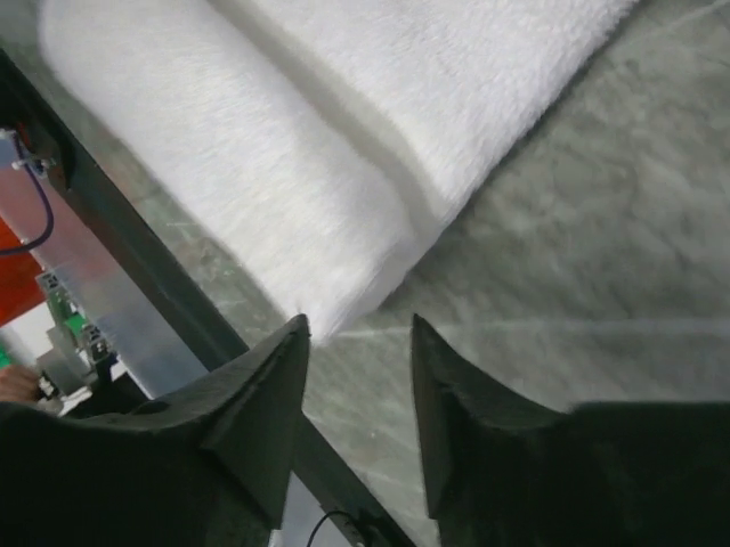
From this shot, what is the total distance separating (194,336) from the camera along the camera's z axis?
0.423 metres

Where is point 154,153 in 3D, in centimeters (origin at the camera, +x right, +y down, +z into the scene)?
(-9.3, -5.0, 18.9)

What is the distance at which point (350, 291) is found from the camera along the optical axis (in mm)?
150

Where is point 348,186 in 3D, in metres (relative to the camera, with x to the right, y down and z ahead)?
(-0.008, -0.027, 0.144)

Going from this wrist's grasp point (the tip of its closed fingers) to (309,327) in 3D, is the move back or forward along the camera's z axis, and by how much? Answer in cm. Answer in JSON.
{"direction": "forward", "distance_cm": 2.4}

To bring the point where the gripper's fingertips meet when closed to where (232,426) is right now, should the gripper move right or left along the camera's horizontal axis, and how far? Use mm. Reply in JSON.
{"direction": "left", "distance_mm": 19}

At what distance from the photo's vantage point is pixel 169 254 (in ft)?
1.206

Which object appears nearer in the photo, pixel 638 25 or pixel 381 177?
pixel 638 25

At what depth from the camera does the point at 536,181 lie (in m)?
0.137

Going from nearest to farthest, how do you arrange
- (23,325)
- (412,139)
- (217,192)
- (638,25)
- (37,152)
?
(638,25) < (412,139) < (217,192) < (37,152) < (23,325)

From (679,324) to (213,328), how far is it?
34.4cm

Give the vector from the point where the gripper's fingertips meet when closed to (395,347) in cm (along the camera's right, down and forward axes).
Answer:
(1.6, 2.0, 8.0)

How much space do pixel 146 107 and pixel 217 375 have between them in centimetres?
13.6

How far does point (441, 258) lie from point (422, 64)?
2.85 inches

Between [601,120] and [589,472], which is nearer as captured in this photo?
[589,472]

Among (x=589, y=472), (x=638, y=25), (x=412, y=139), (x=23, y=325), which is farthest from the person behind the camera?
(x=23, y=325)

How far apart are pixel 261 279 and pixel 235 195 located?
35mm

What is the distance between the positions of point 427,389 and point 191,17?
149 millimetres

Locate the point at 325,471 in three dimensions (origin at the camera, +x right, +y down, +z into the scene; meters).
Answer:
(-0.042, 0.174, 0.389)

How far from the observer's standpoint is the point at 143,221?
0.370 meters

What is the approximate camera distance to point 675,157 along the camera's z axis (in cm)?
11.0

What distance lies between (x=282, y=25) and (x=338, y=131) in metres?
0.047

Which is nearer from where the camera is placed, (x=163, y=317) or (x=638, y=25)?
(x=638, y=25)

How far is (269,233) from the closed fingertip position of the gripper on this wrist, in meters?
0.049

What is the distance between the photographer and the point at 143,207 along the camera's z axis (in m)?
0.356

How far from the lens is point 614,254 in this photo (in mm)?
133

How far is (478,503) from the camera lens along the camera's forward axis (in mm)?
61
